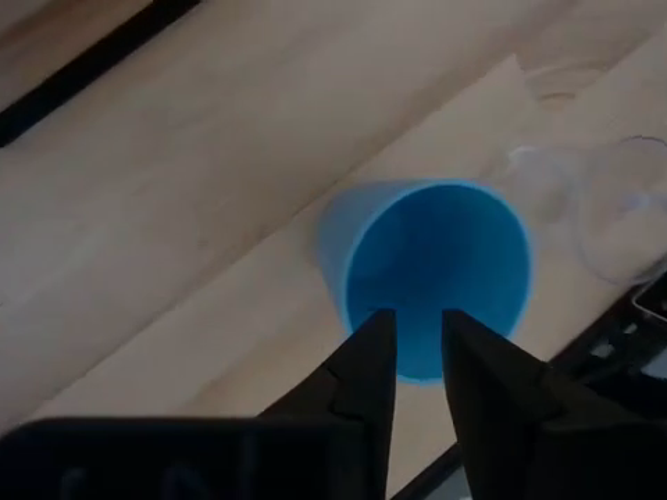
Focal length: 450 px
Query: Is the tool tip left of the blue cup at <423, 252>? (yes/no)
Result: yes
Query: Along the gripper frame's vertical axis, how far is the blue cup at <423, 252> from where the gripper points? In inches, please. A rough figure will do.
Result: down: 1 inch
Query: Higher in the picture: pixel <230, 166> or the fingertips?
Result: pixel <230, 166>
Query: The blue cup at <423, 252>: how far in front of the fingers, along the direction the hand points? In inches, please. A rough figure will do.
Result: approximately 5 inches
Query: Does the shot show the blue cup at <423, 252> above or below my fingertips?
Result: above
